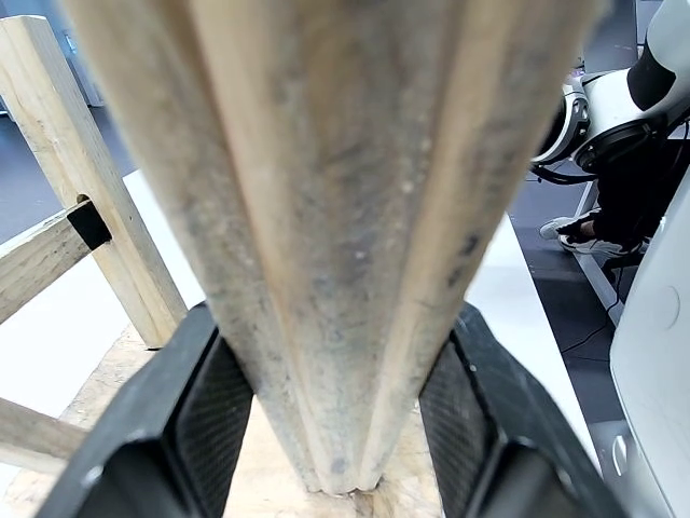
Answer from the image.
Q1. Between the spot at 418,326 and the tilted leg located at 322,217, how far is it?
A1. It comes to 29 mm.

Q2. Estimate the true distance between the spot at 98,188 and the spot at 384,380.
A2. roughly 202 mm

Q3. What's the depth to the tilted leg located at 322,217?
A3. 45 mm, roughly.

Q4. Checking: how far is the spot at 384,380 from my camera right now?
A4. Roughly 72 mm.

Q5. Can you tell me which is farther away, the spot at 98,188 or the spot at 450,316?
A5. The spot at 98,188 is the more distant one.

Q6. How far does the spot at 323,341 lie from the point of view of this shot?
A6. 62 mm, roughly.

